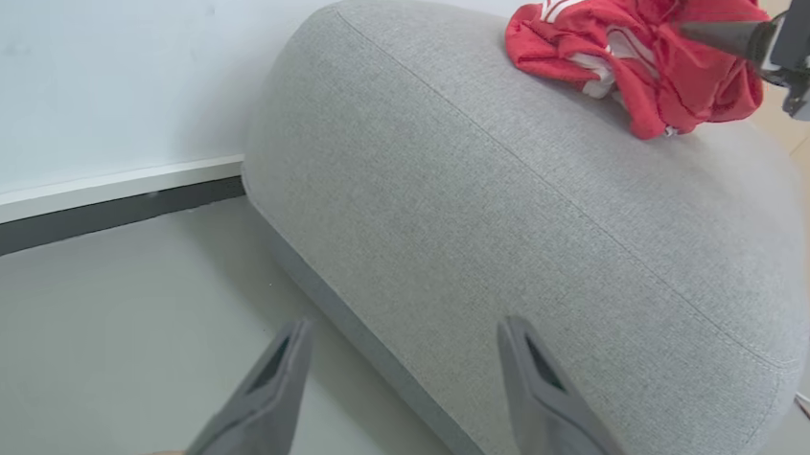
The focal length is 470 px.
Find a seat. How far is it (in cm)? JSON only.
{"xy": [553, 221], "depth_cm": 34.4}
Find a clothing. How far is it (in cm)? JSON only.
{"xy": [628, 50], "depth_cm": 40.4}
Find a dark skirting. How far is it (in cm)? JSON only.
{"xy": [7, 239], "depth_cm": 45.5}
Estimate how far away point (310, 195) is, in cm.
44.6
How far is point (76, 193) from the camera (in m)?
0.478
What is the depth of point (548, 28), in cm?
40.9
